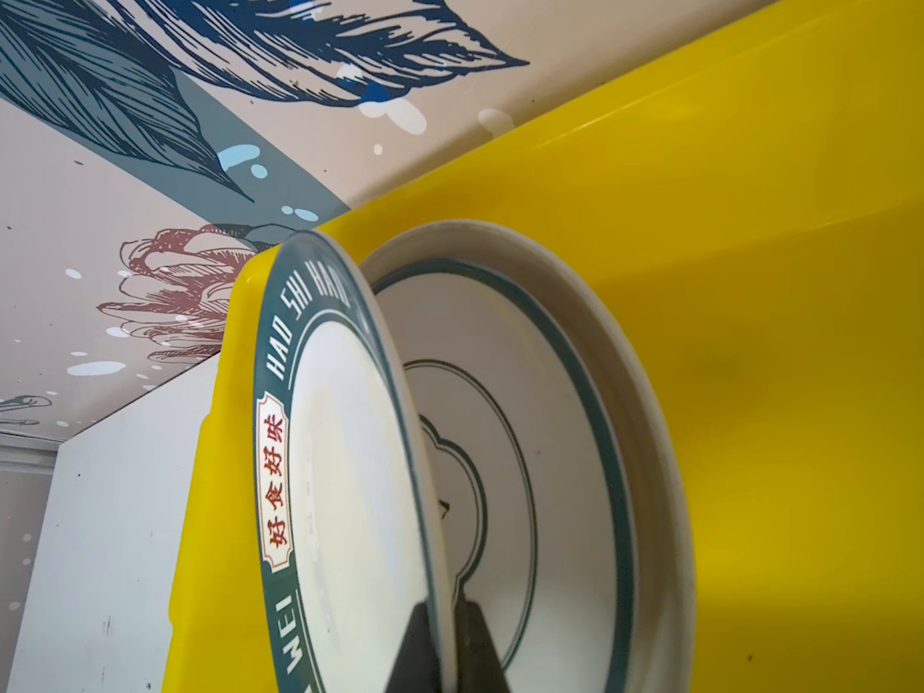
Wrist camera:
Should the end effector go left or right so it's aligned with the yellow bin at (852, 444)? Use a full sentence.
Measured against the claw, the yellow bin at (852, 444) lies right.
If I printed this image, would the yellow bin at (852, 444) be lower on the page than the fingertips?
No.
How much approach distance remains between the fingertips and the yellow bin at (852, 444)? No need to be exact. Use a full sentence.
Along the tool axis, the yellow bin at (852, 444) sits beyond the tool tip by 65 millimeters.
